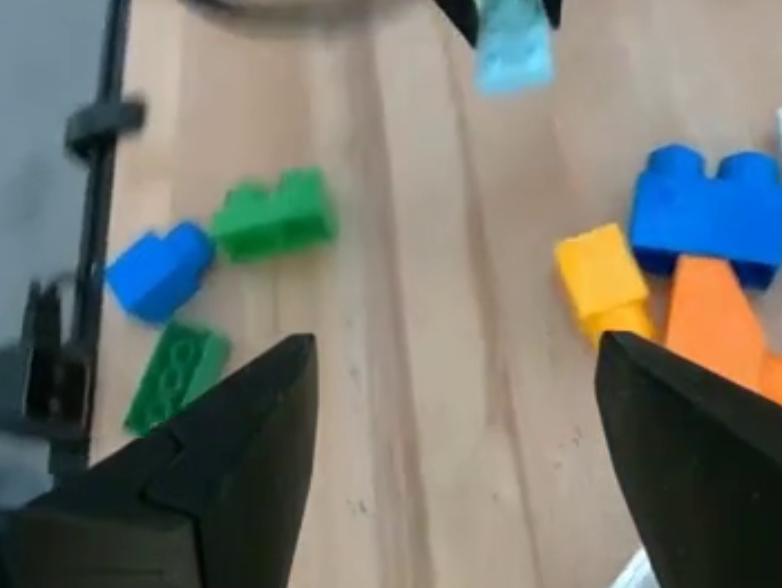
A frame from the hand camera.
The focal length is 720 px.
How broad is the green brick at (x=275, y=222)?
~4.0 centimetres
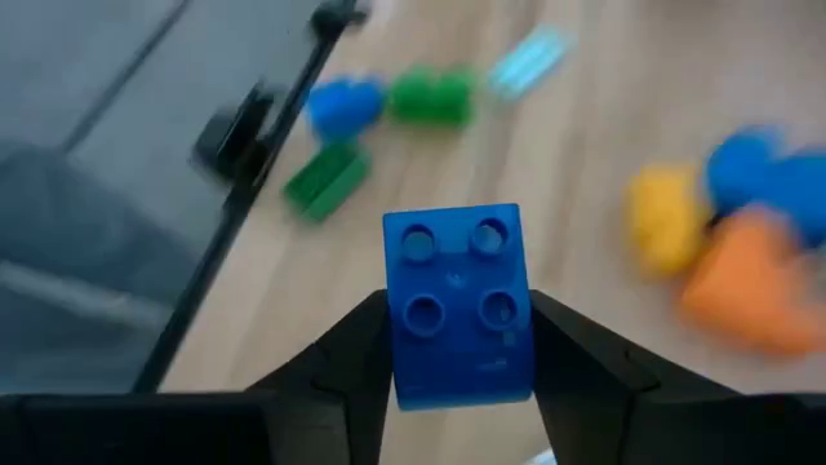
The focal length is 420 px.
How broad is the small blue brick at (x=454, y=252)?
~3.1 centimetres
